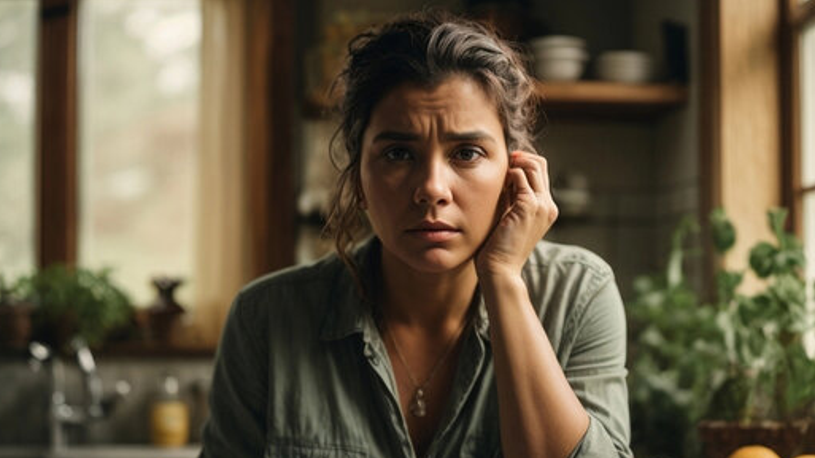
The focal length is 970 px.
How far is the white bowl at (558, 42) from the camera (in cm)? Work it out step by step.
Edges: (529, 43), (585, 41)
Physical span ≈ 15.4 cm
Span in pixels = √((585 − 529)² + (43 − 41)²) = 56 px
Distance from the camera = focal length × physical span ÷ span in pixels = 970 × 15.4 ÷ 56 = 266.8 cm
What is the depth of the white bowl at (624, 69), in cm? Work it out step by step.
Edges: (596, 67), (652, 67)
Physical span ≈ 15.6 cm
Span in pixels = 652 − 596 = 56 px
Distance from the camera = focal length × physical span ÷ span in pixels = 970 × 15.6 ÷ 56 = 270.2 cm
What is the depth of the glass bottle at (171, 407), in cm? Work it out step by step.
Edges: (170, 375), (170, 448)
Physical span ≈ 20.8 cm
Span in pixels = 448 − 375 = 73 px
Distance from the camera = focal length × physical span ÷ span in pixels = 970 × 20.8 ÷ 73 = 276.4 cm
